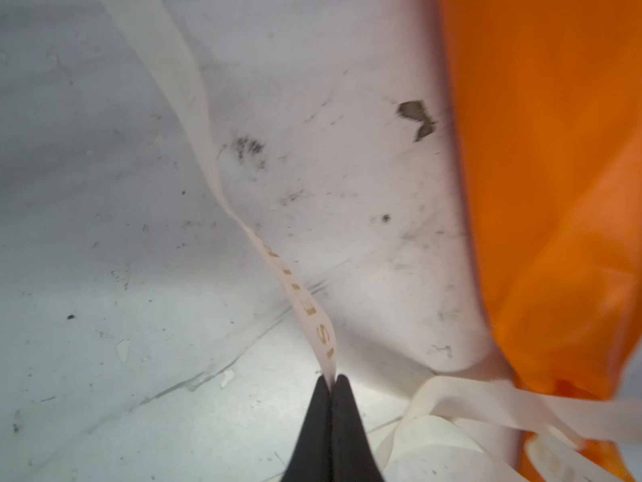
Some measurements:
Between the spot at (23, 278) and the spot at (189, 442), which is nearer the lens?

The spot at (23, 278).

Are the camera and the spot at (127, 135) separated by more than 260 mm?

No.

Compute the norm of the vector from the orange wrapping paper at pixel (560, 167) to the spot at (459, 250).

Approx. 85 mm.

